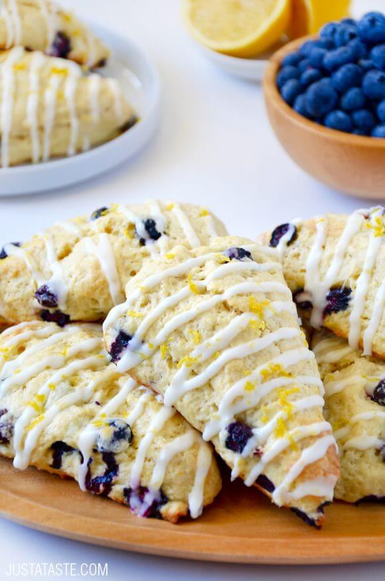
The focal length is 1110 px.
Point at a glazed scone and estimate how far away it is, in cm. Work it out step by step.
Position in the image: (231, 364)
Edge pixels: (160, 259), (321, 520)
Size in pixels = sqrt((321 - 160)**2 + (520 - 259)**2) = 307 px
Physical size ~ 9.9 cm
Depth = focal length * physical size / size in pixels = 1110 * 9.9 / 307 = 35.8 cm
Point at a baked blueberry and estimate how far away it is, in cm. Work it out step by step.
Position in the image: (145, 502)
Edge pixels: (123, 494), (161, 506)
Size in pixels = sqrt((161 - 123)**2 + (506 - 494)**2) = 40 px
Physical size ~ 1.3 cm
Depth = focal length * physical size / size in pixels = 1110 * 1.3 / 40 = 36.1 cm
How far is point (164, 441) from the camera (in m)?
0.359
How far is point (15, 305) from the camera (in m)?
0.404
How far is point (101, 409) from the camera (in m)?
0.369
